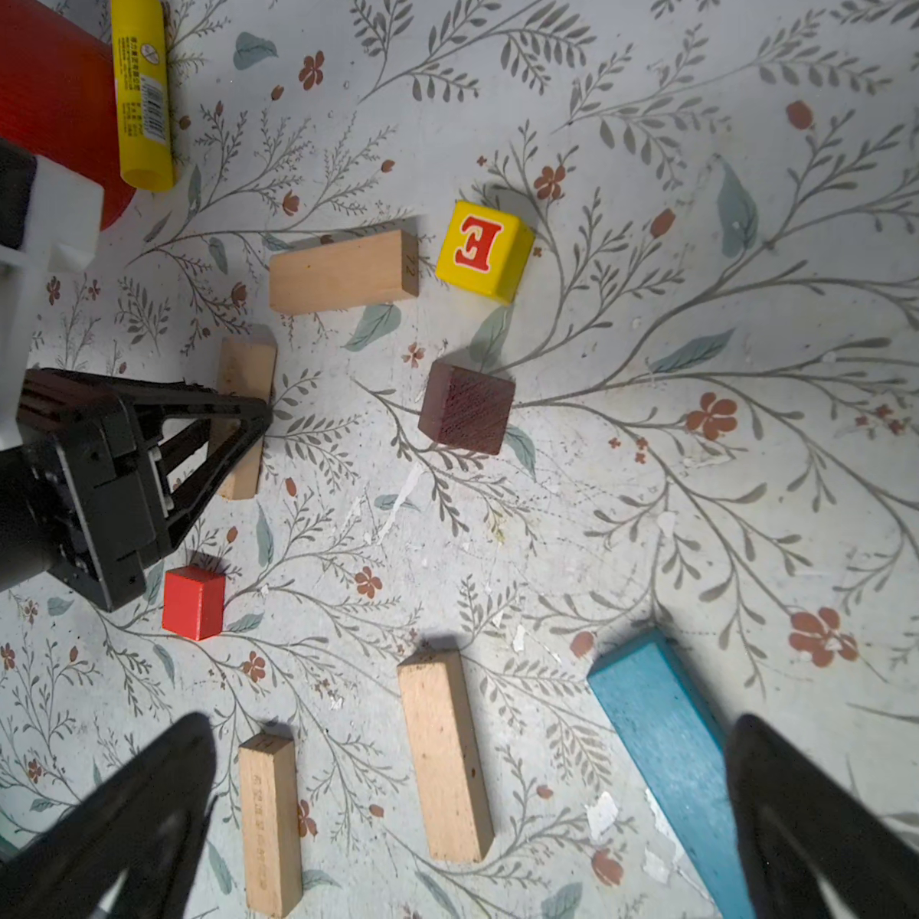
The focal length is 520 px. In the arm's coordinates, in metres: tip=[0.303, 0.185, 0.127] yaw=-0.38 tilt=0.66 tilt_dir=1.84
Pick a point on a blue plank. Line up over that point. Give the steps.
Blue plank: at (643, 687)
Where the gripper would land: (594, 598)
Offset right in the image ≈ 0.019 m
Offset up in the image ≈ -0.024 m
Image right, in the arm's axes = (cos(yaw), sin(yaw)) = (cos(-0.38), sin(-0.38)) = (0.929, -0.371)
Image up, in the arm's axes = (-sin(yaw), cos(yaw)) = (0.371, 0.929)
Move = offset right × image right + offset up × image up = 0.019 × (0.929, -0.371) + (-0.024) × (0.371, 0.929) = (0.009, -0.029) m
Target = tip + move = (0.303, 0.185) + (0.009, -0.029) = (0.312, 0.156) m
Length of the move = √(0.009² + (-0.029)²) = 0.030 m
Already lined up (within 0.02 m)? 0.030 ≥ 0.02, so no
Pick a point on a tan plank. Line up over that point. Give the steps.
Tan plank: at (433, 687)
Where the gripper would land: (594, 598)
Offset right in the image ≈ -0.065 m
Offset up in the image ≈ -0.038 m
Image right, in the arm's axes = (cos(yaw), sin(yaw)) = (cos(-0.38), sin(-0.38)) = (0.929, -0.371)
Image up, in the arm's axes = (-sin(yaw), cos(yaw)) = (0.371, 0.929)
Move = offset right × image right + offset up × image up = -0.065 × (0.929, -0.371) + (-0.038) × (0.371, 0.929) = (-0.074, -0.011) m
Target = tip + move = (0.303, 0.185) + (-0.074, -0.011) = (0.229, 0.174) m
Length of the move = √((-0.074)² + (-0.011)²) = 0.075 m
Already lined up (within 0.02 m)? 0.075 ≥ 0.02, so no
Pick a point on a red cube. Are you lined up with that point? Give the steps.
Red cube: at (194, 591)
Where the gripper would land: (594, 598)
Offset right in the image ≈ -0.207 m
Offset up in the image ≈ -0.013 m
Image right, in the arm's axes = (cos(yaw), sin(yaw)) = (cos(-0.38), sin(-0.38)) = (0.929, -0.371)
Image up, in the arm's axes = (-sin(yaw), cos(yaw)) = (0.371, 0.929)
Move = offset right × image right + offset up × image up = -0.207 × (0.929, -0.371) + (-0.013) × (0.371, 0.929) = (-0.197, 0.065) m
Target = tip + move = (0.303, 0.185) + (-0.197, 0.065) = (0.106, 0.250) m
Length of the move = √((-0.197)² + 0.065²) = 0.207 m
Lined up (within 0.02 m)? 0.207 ≥ 0.02, so no
